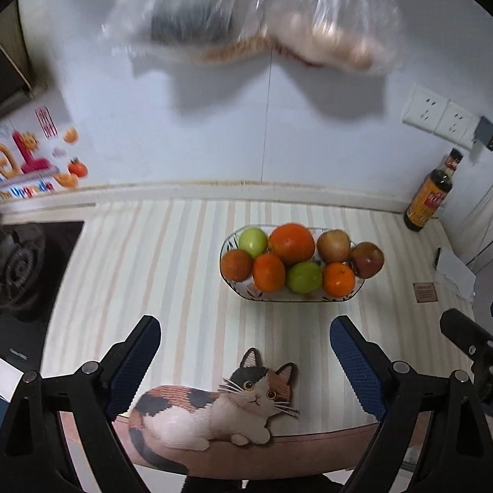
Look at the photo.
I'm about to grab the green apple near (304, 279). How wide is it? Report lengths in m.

0.057 metres

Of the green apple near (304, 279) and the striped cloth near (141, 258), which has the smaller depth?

The green apple

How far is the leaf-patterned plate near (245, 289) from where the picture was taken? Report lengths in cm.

39.6 centimetres

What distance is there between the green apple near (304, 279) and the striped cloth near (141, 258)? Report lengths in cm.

30.7 centimetres

